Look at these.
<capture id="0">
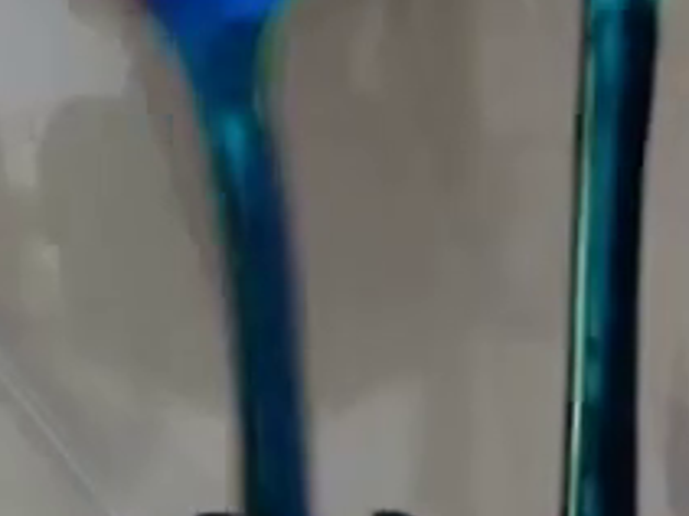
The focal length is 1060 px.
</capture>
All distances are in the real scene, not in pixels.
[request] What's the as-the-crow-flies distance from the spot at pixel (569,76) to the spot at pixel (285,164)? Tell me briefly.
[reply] Looks like 3.4 cm.
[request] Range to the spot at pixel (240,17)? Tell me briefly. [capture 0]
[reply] Looks like 10.0 cm.
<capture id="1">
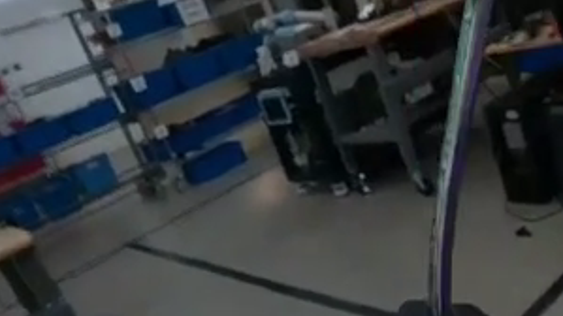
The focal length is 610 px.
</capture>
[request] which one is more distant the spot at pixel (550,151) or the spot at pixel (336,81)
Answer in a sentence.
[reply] The spot at pixel (336,81) is further.
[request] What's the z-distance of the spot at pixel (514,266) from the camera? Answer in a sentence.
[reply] I'd estimate 245.3 cm.
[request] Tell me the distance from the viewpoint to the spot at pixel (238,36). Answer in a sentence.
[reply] It's 584.9 cm away.
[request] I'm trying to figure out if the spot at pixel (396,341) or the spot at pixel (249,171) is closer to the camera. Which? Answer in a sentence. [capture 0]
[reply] That's the spot at pixel (249,171).
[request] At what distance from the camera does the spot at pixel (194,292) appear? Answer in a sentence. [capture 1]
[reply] I'd say 349.4 cm.
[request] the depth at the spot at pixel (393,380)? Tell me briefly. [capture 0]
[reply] 13.3 cm.
